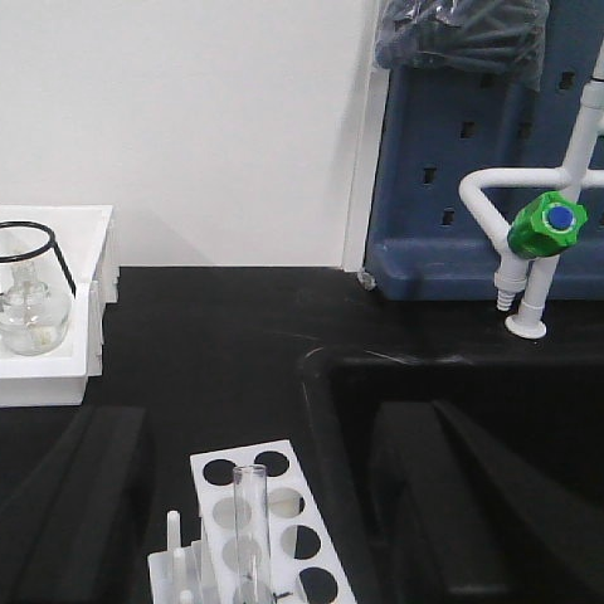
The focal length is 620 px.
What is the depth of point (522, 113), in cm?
71.6
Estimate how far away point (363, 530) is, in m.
0.478
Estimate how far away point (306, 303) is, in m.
0.755
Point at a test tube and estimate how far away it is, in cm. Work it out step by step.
Location: (253, 546)
Endpoints: (236, 535), (269, 533)
Apparent size = √((269 - 236)² + (535 - 533)²) = 33 px
Physical size ≈ 1.9 cm
Distance = focal length × physical size / apparent size = 620 × 1.9 / 33 = 35.7 cm
